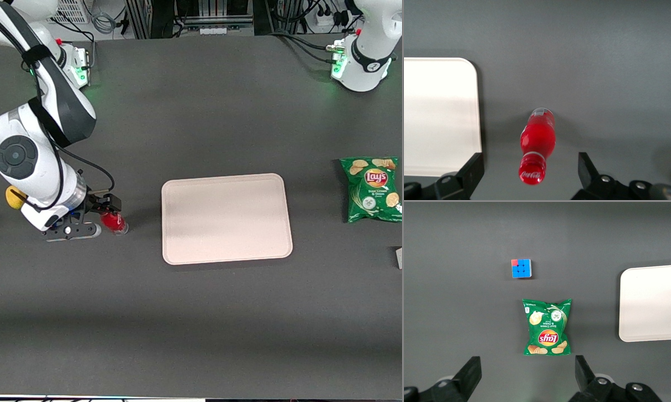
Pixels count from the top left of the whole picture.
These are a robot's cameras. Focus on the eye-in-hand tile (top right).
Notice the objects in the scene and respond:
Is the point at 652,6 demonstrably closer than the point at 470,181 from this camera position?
No

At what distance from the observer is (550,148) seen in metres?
0.215

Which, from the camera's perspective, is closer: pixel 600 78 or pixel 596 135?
pixel 600 78

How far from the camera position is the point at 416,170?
380 millimetres

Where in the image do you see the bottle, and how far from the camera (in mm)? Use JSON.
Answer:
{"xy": [537, 144], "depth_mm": 204}

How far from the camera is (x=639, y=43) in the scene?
312 millimetres

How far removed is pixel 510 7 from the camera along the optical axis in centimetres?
31.0

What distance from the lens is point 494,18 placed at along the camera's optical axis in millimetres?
315

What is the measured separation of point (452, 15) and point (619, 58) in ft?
1.126

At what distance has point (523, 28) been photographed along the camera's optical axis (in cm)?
31.6

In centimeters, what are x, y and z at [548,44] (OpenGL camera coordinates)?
(1.8, 11.1, -32.0)

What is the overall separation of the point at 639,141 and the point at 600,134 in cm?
8.8

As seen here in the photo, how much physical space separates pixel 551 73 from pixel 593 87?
9.1cm

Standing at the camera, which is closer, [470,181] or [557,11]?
[470,181]

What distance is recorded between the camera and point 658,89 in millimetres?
326

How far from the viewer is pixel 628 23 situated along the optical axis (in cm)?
30.7

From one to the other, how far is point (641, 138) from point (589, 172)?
0.308 metres

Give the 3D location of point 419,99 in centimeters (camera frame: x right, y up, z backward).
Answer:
(-26.4, 0.1, -34.9)
